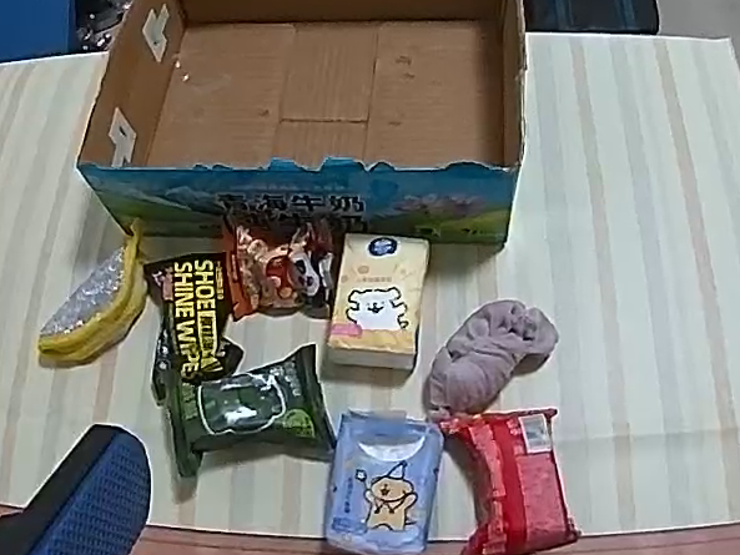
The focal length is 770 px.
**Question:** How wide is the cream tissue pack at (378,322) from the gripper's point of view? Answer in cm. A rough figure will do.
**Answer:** Approximately 6 centimetres.

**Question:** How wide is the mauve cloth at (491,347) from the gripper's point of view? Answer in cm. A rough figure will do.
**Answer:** Approximately 5 centimetres.

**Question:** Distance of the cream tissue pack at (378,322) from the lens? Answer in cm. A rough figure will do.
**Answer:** Approximately 52 centimetres.

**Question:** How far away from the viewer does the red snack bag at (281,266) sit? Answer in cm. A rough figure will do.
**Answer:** Approximately 54 centimetres.

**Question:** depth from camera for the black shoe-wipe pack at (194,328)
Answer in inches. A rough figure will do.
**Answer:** Approximately 21 inches.

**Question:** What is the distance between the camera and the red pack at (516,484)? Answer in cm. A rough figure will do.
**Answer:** Approximately 47 centimetres.

